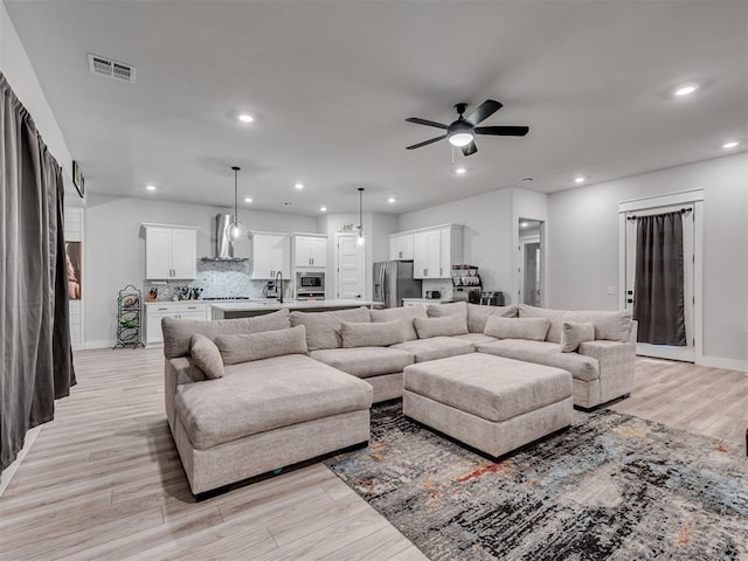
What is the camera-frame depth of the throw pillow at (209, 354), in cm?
266.4
